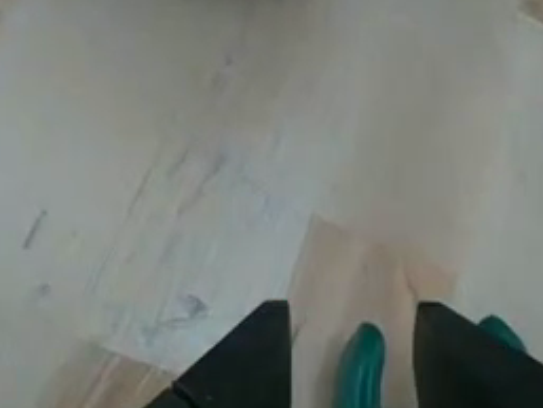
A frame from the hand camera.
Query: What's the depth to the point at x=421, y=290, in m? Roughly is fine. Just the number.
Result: 0.17
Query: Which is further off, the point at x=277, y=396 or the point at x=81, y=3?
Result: point at x=81, y=3
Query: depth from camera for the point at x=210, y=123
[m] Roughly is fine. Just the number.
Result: 0.17
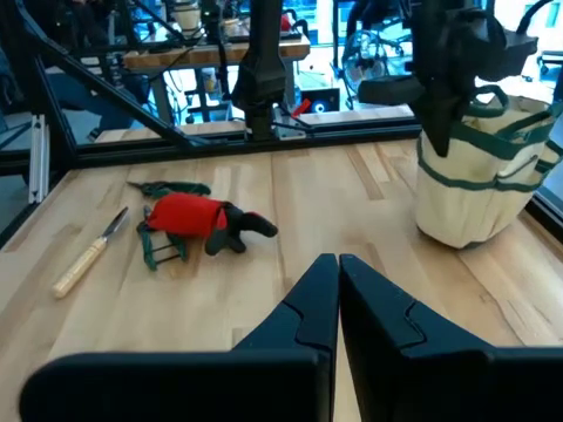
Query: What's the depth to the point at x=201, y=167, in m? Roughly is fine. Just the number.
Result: 0.70
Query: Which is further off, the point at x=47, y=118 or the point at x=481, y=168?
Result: point at x=47, y=118
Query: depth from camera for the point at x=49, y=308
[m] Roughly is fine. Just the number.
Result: 0.43
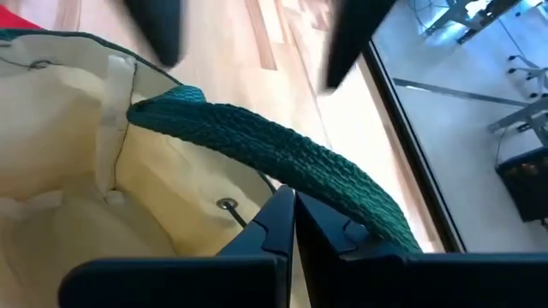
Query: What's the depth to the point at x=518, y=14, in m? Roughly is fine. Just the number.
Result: 3.64
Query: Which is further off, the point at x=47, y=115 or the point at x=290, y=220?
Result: point at x=47, y=115
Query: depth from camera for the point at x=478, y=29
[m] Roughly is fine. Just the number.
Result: 2.89
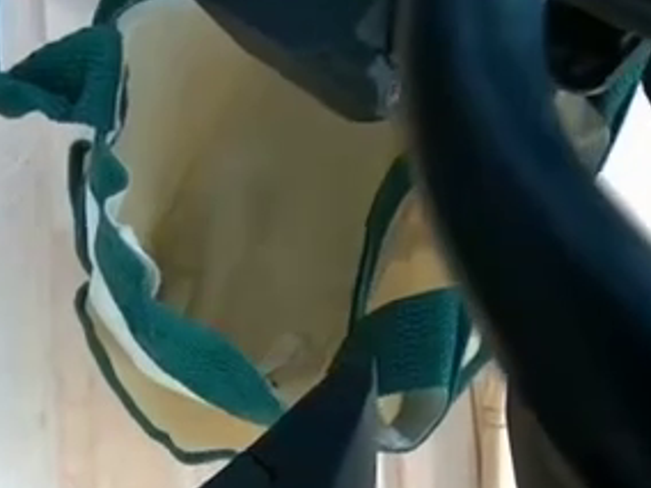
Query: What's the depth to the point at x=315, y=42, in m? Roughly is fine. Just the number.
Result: 0.12
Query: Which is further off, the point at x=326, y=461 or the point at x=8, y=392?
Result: point at x=8, y=392
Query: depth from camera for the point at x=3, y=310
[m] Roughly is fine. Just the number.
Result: 0.31
